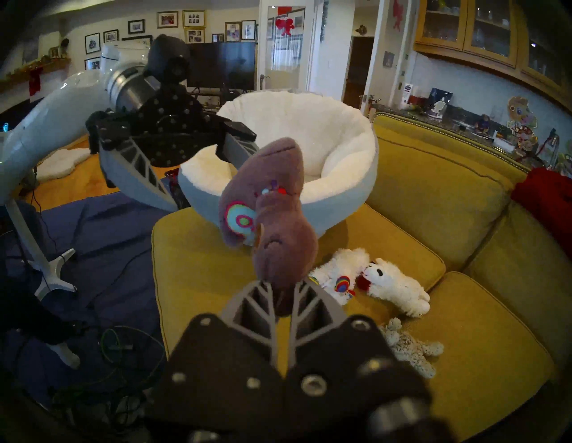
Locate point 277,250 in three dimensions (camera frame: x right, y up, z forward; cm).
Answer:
(-0.2, -1.4, 10.1)

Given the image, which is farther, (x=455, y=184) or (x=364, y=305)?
(x=455, y=184)

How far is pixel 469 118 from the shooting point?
4.811 ft

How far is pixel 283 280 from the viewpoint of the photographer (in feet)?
0.336

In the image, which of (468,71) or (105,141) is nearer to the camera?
(105,141)

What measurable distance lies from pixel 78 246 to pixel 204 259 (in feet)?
4.917

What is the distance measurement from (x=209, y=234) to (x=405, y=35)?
7.634 feet

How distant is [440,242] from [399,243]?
0.138m

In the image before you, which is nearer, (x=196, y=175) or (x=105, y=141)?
(x=105, y=141)

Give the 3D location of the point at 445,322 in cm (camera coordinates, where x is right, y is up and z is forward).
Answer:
(33.4, -21.1, 38.8)

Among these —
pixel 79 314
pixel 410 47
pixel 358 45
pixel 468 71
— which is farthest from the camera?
pixel 358 45

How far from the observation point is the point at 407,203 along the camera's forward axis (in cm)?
65.9

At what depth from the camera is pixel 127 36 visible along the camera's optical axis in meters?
3.065

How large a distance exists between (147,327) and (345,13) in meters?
4.256

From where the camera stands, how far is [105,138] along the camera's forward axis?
13.1 cm

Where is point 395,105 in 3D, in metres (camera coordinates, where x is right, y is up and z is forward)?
(1.051, 1.056, 1.860)

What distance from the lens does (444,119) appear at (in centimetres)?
145.3

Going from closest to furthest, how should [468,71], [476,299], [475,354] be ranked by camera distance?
[475,354] < [476,299] < [468,71]

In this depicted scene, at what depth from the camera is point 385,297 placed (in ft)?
1.410

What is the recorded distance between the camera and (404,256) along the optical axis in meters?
0.541

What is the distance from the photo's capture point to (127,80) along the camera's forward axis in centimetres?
19.4

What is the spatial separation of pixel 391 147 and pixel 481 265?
1.561 feet

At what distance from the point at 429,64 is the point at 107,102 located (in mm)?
2384
